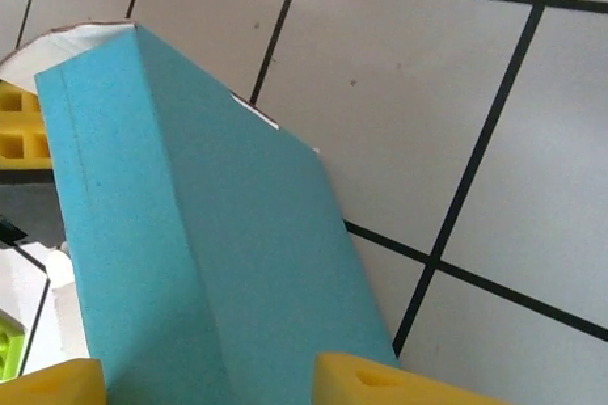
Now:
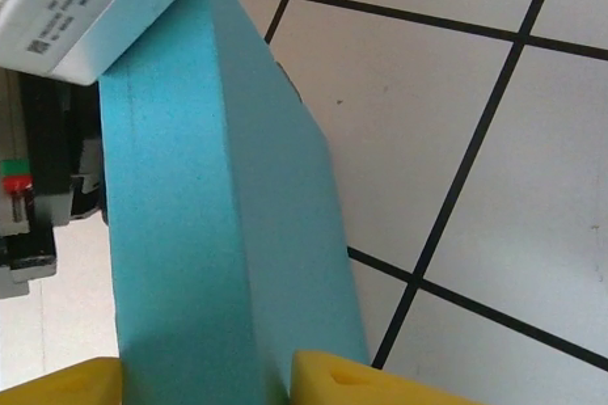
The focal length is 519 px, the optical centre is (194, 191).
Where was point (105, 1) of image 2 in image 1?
moved
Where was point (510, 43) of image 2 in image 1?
[529, 7]
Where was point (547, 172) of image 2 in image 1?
[569, 146]
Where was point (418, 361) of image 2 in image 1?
[438, 340]
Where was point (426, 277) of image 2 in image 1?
[444, 258]
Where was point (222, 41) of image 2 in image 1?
[170, 90]
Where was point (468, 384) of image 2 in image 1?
[487, 363]
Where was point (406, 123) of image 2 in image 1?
[421, 101]
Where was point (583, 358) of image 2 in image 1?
[606, 339]
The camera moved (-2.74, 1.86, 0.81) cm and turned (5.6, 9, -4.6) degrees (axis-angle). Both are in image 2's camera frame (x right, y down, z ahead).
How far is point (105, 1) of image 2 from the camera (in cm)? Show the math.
Match in image 1: it moved, so can't triangulate
Depth by eye ≈ 8.0 cm
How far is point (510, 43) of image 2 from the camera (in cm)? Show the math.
Match in image 1: (529, 7)
Lens distortion: small
Corrected for the turn = (529, 7) rotated by (-5.6, -9, 4.6) degrees = (427, 96)
Disparity in x = 427 − 510 = -83 px
Pixels from centre = 427 − 194 = 233 px
Depth = (focal length × move right − pixels from centre × move ahead) ÷ disparity = (519 × (-2.74) − 233 × 0.81) ÷ (-83) = (-1422.06 − 188.73) ÷ (-83) = -1610.79 ÷ (-83) = 19.4 cm
